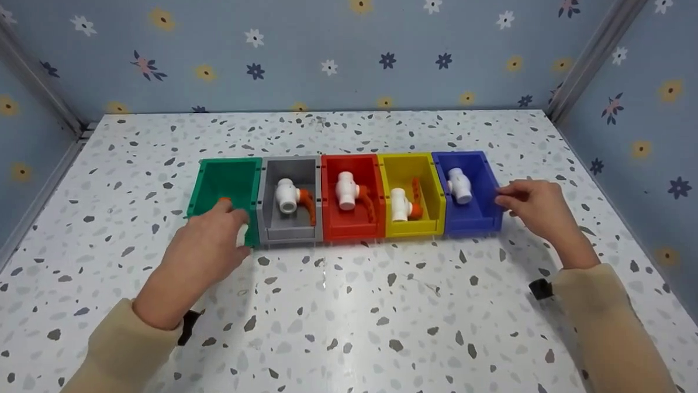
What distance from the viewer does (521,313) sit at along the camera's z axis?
0.48 meters

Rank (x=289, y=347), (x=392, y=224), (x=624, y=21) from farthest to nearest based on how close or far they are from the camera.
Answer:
(x=624, y=21), (x=392, y=224), (x=289, y=347)

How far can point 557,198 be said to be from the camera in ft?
1.49

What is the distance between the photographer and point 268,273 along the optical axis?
1.690 feet

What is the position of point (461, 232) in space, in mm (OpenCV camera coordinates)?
(213, 67, 572)

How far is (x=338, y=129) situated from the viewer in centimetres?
73.7

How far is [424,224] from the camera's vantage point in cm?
53.7

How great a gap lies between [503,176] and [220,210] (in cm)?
56.9

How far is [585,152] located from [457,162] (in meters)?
0.40

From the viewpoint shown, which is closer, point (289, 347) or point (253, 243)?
point (289, 347)

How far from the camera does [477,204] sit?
1.968 ft

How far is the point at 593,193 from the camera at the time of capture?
635 millimetres

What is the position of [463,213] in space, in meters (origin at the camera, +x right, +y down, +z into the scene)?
(0.224, 0.033, 0.595)

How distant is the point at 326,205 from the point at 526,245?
0.38m

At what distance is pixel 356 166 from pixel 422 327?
0.31 m

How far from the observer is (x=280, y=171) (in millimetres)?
602

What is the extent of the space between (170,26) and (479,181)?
2.228 ft

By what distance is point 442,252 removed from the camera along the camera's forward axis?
54.2 centimetres

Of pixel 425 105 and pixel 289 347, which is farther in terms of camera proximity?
pixel 425 105

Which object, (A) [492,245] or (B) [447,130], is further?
(B) [447,130]

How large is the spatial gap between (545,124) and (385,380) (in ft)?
2.35

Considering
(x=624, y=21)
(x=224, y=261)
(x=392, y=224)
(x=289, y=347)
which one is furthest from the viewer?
(x=624, y=21)

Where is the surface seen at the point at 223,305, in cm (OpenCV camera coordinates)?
(-19.2, 16.9, 48.1)
